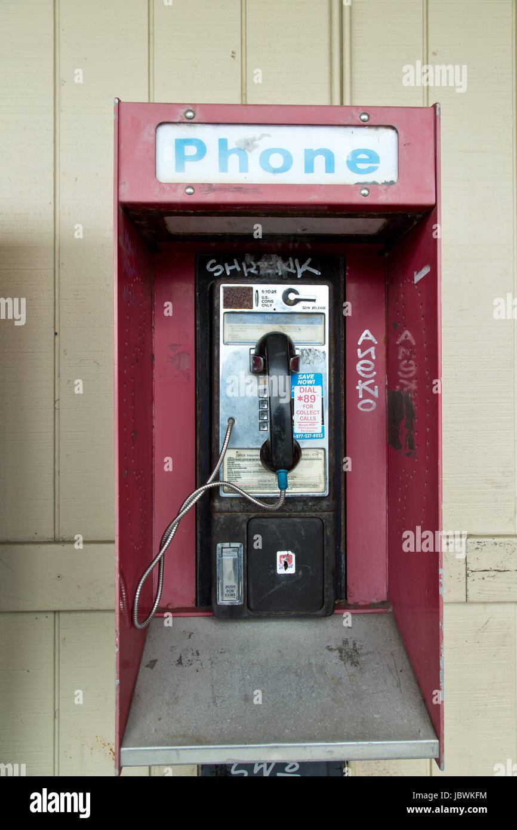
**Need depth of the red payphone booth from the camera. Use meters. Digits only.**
0.705

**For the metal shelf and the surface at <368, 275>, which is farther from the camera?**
surface at <368, 275>

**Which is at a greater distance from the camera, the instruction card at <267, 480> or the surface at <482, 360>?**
surface at <482, 360>

